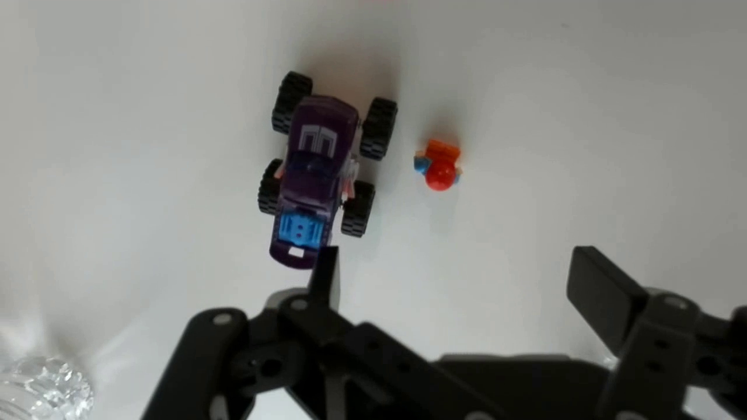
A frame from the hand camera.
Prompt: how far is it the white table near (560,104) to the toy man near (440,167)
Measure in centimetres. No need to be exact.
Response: Looks like 6 cm.

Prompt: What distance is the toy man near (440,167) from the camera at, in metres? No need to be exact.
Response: 0.21 m from the camera.

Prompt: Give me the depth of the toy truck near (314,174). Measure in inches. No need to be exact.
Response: Approximately 7 in.

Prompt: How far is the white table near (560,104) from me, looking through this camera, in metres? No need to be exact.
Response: Roughly 0.20 m.

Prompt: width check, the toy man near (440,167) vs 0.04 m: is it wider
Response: No.

